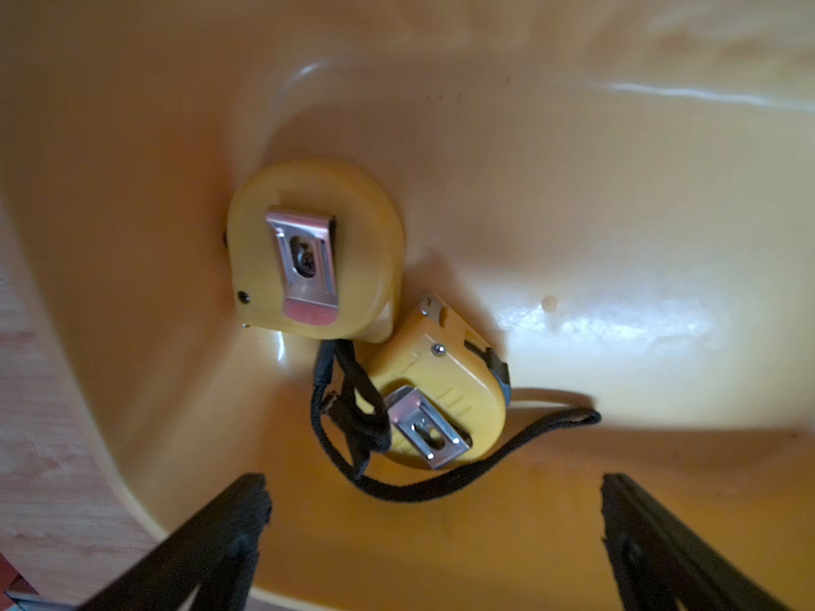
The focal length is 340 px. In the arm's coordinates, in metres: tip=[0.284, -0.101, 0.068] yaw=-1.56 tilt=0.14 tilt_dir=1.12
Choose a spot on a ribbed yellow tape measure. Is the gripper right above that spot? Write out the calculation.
Ribbed yellow tape measure: pixel (436, 391)
Where the gripper would land: (435, 419)
Gap right in the image: about 0.000 m
Gap up in the image: about 0.010 m
Image right, in the arm's axes = (cos(yaw), sin(yaw)) = (cos(-1.56), sin(-1.56)) = (0.011, -1.000)
Image up, in the arm's axes = (-sin(yaw), cos(yaw)) = (1.000, 0.011)
Move = gap right * image right + gap up * image up = 0.000 * (0.011, -1.000) + 0.010 * (1.000, 0.011) = (0.010, 0.000) m
New position = tip + move = (0.284, -0.101) + (0.010, 0.000) = (0.294, -0.101) m
Length of the move = sqrt(0.010^2 + 0.000^2) = 0.010 m
Lined up (within 0.02 m)? 0.010 < 0.02, so yes
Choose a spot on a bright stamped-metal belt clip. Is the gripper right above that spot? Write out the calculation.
Bright stamped-metal belt clip: pixel (304, 258)
Where the gripper would land: (435, 419)
Gap right in the image: about -0.040 m
Gap up in the image: about 0.053 m
Image right, in the arm's axes = (cos(yaw), sin(yaw)) = (cos(-1.56), sin(-1.56)) = (0.011, -1.000)
Image up, in the arm's axes = (-sin(yaw), cos(yaw)) = (1.000, 0.011)
Move = gap right * image right + gap up * image up = -0.040 * (0.011, -1.000) + 0.053 * (1.000, 0.011) = (0.053, 0.041) m
New position = tip + move = (0.284, -0.101) + (0.053, 0.041) = (0.337, -0.060) m
Length of the move = sqrt(0.053^2 + 0.041^2) = 0.067 m
Lined up (within 0.02 m)? 0.067 >= 0.02, so no
